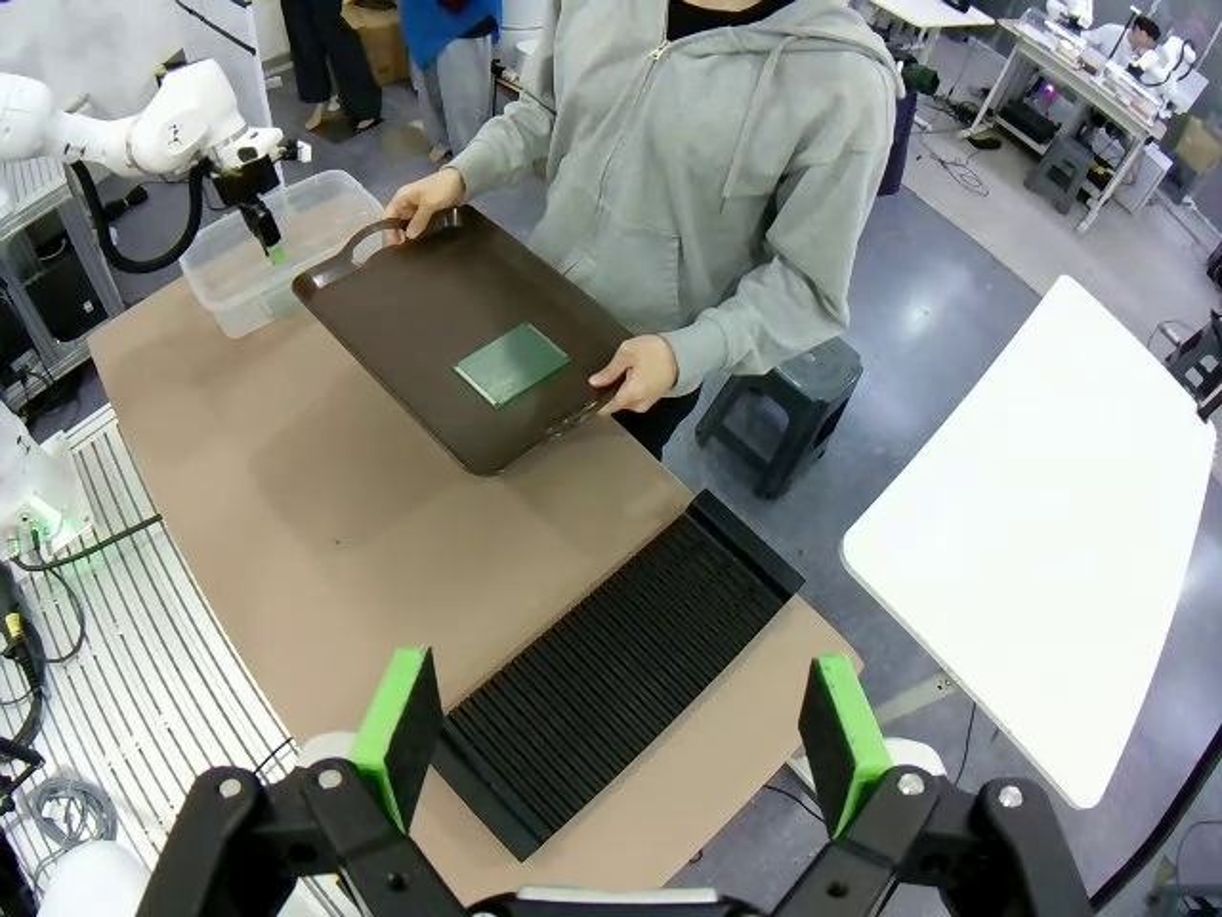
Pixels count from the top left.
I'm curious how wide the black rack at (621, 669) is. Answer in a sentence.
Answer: The real-world width of the black rack at (621, 669) is close to 17.6 cm.
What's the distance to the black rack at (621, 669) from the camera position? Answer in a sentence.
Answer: The black rack at (621, 669) sits 77.7 cm from the camera.
